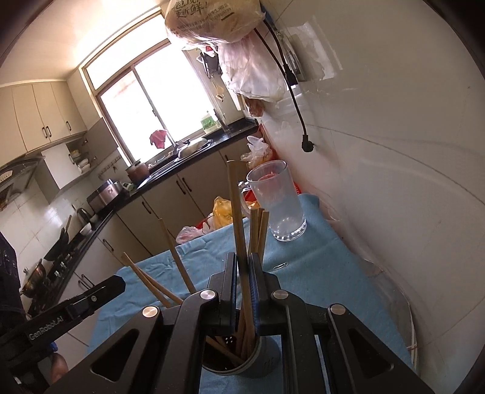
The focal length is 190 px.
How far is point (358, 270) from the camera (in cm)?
24.6
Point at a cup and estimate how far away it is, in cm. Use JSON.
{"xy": [270, 181], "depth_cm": 31.3}
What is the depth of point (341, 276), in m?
0.256
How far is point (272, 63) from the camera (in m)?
0.385
